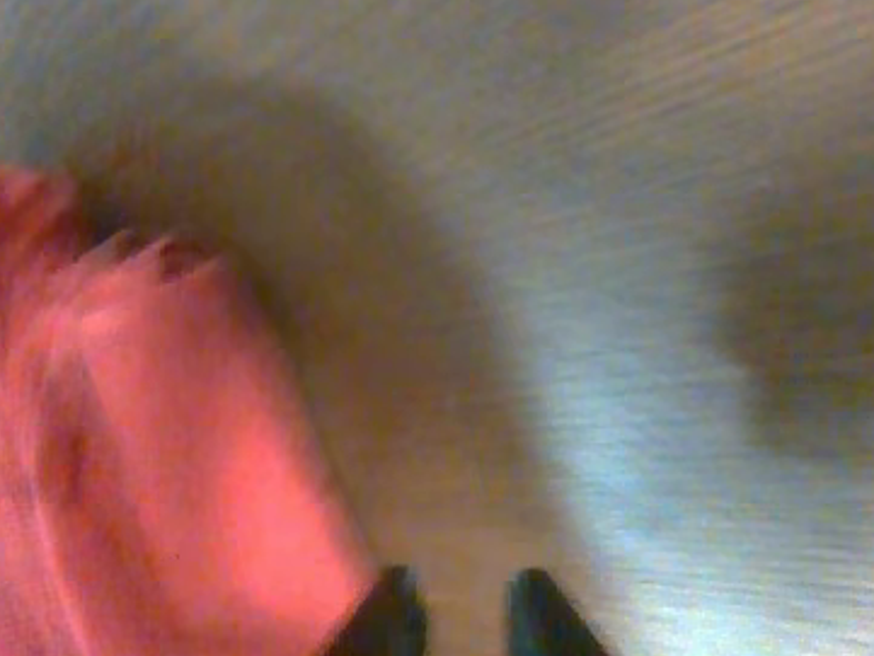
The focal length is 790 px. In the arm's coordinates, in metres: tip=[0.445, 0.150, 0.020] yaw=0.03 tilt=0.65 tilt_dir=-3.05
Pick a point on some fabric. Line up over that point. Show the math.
Fabric: pixel (90, 504)
Spot straight below the gripper: (573, 493)
Error right in the image ≈ -0.075 m
Error up in the image ≈ -0.017 m
Image right, in the arm's axes = (cos(yaw), sin(yaw)) = (cos(0.03), sin(0.03)) = (1.000, 0.030)
Image up, in the arm's axes = (-sin(yaw), cos(yaw)) = (-0.030, 1.000)
Move = error right · image right + error up · image up = -0.075 · (1.000, 0.030) + (-0.017) · (-0.030, 1.000) = (-0.074, -0.019) m
Target = tip + move = (0.445, 0.150) + (-0.074, -0.019) = (0.371, 0.131) m
Distance to move = √((-0.074)² + (-0.019)²) = 0.076 m
Lined up before the move (within 0.02 m)? 0.076 ≥ 0.02, so no
